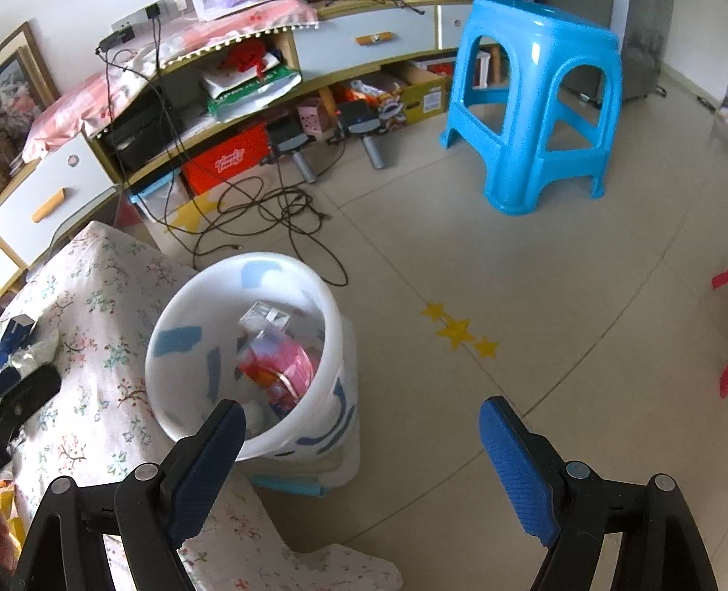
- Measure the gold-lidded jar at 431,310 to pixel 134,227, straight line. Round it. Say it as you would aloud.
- Can't see any gold-lidded jar
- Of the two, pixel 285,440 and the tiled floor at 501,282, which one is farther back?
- The tiled floor at 501,282
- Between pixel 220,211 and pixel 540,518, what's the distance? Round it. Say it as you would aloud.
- Eighty-six centimetres
